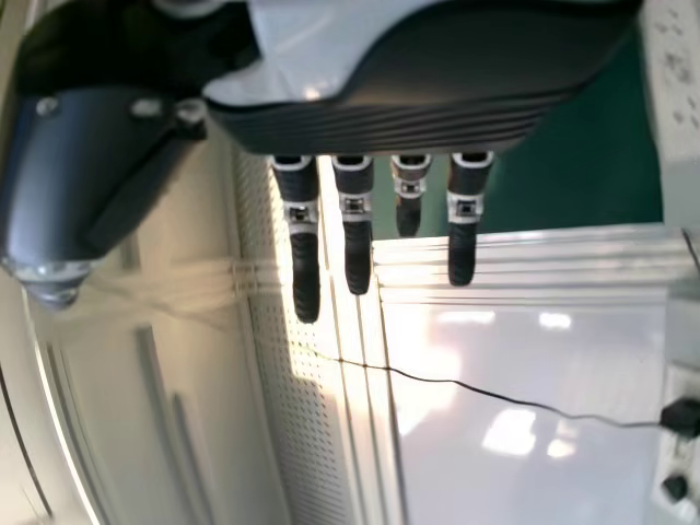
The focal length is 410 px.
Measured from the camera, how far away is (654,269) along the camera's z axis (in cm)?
51.3

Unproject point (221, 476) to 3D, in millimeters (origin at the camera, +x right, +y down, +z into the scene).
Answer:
(-359, 505, 865)

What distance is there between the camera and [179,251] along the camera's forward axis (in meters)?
0.841

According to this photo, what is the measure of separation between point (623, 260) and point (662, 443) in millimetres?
279

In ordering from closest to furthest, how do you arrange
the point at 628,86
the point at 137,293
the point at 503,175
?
the point at 628,86 < the point at 503,175 < the point at 137,293

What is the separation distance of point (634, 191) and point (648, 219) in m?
0.043

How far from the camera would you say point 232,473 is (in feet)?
2.942

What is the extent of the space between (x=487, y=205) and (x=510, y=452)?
1.426 feet

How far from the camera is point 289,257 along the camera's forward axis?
2.938ft

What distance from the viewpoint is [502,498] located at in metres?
0.682

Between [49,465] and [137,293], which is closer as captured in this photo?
[49,465]

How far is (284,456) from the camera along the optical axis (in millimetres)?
1001

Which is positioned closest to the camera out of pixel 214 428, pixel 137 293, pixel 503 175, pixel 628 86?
pixel 628 86

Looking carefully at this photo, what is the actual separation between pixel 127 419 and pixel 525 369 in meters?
0.741

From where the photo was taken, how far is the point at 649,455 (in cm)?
52.9

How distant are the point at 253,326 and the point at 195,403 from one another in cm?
24.0

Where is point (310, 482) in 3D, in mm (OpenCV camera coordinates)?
(-161, 559, 958)

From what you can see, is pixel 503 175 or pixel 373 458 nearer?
pixel 503 175

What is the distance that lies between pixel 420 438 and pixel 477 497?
0.536ft

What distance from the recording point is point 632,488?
54.5cm

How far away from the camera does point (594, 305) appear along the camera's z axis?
0.570 meters

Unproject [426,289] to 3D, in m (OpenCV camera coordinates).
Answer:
(0.094, 0.046, 0.725)

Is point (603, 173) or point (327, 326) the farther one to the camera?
point (327, 326)
